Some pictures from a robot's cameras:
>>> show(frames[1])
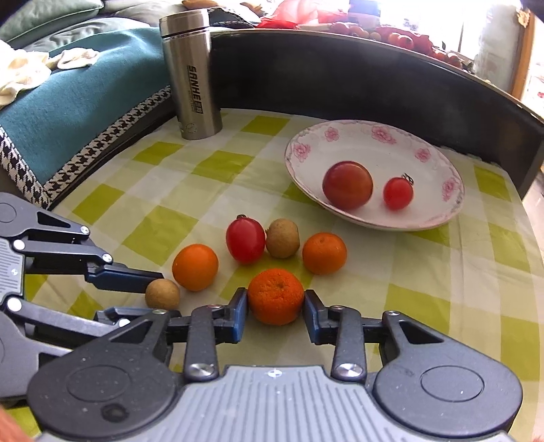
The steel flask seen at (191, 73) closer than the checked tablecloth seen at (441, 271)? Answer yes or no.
No.

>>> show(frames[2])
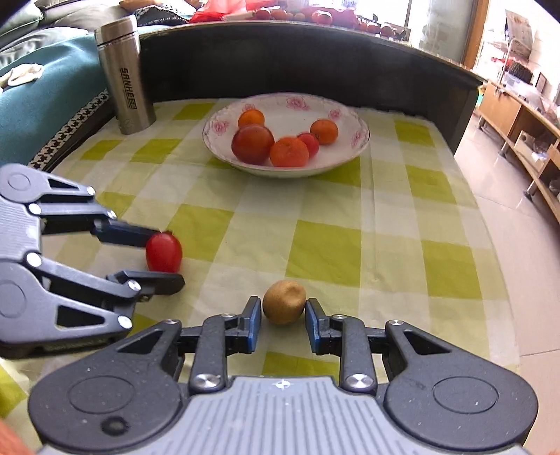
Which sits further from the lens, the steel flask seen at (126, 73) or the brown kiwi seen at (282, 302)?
steel flask

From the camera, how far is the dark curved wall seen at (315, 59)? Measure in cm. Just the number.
31.1

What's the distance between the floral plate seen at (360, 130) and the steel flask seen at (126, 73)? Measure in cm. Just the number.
32.2

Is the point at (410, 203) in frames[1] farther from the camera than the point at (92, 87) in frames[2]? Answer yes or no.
No.

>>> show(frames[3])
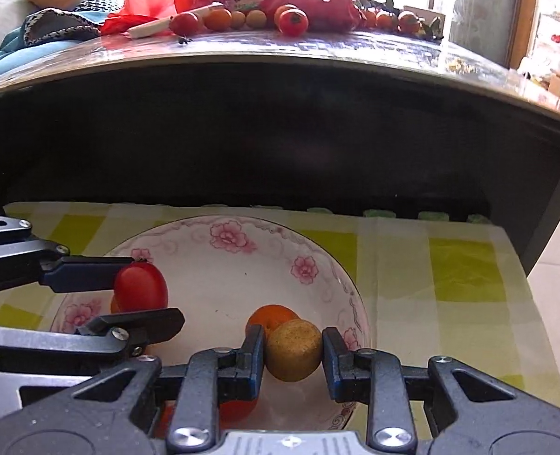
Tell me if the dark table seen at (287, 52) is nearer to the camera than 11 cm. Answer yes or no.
No.

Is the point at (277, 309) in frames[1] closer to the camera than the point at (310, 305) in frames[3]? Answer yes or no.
Yes.

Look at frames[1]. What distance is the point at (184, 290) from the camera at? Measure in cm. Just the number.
17.7

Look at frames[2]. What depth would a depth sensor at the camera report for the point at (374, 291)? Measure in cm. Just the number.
17.9

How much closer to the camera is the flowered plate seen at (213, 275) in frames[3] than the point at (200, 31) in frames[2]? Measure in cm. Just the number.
5.2

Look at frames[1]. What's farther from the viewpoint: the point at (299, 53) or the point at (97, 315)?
point at (299, 53)

